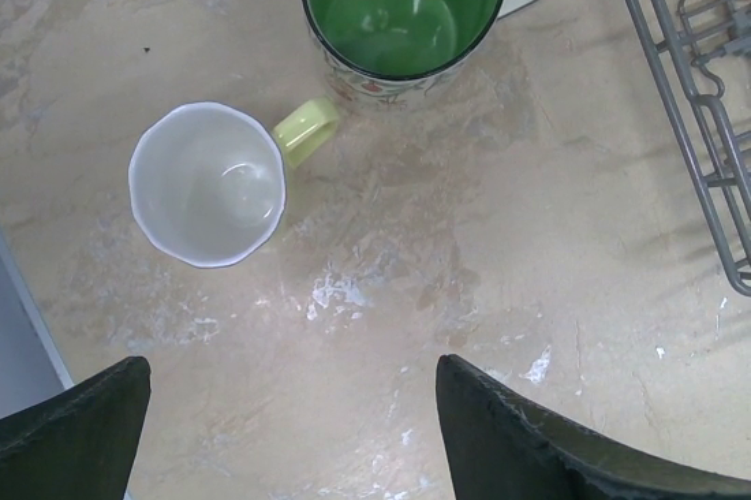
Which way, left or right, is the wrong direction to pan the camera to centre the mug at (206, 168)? right
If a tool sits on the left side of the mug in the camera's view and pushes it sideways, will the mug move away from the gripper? no
